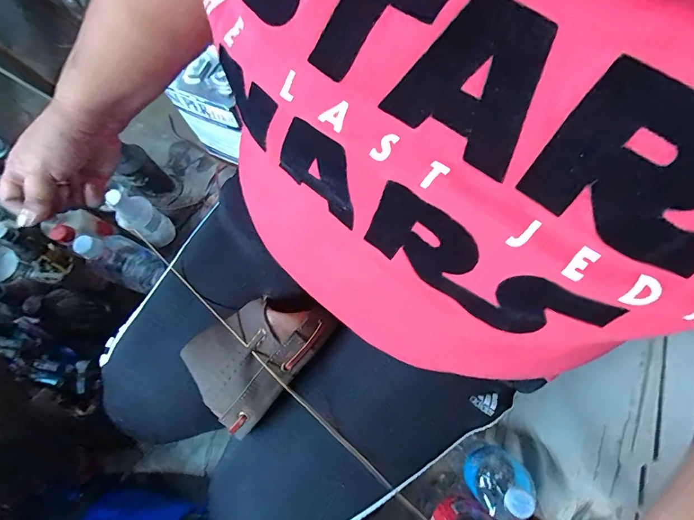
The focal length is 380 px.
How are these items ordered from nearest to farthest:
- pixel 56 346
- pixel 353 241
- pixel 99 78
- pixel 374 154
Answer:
pixel 374 154, pixel 353 241, pixel 99 78, pixel 56 346

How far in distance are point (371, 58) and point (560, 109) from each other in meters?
0.073

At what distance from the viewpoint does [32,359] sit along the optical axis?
658 millimetres

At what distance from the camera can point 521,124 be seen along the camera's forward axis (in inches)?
5.42

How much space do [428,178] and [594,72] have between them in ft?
0.205

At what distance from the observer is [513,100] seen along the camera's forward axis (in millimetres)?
137

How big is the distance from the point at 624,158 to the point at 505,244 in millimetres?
48

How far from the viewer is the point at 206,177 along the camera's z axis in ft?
2.777

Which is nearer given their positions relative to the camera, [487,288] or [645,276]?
[645,276]

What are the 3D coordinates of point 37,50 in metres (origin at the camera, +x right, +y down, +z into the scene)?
(-0.779, -0.529, 0.947)

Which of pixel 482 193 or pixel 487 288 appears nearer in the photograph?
pixel 482 193

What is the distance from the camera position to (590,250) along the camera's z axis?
142 mm

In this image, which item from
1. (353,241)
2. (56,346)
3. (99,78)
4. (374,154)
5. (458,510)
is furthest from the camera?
(56,346)

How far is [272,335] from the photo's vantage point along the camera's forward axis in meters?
0.313

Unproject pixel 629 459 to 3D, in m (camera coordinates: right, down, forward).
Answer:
(0.340, 0.240, 0.454)

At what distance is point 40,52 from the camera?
952 mm

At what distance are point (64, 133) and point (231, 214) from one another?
157 mm

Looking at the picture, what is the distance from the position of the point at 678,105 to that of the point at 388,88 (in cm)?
9.5

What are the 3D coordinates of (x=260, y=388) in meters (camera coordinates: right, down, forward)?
(-0.071, 0.105, 0.308)

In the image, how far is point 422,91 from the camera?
0.483ft

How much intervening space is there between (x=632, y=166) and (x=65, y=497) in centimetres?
87.5

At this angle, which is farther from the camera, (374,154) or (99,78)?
(99,78)

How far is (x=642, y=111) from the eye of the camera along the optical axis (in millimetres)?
121
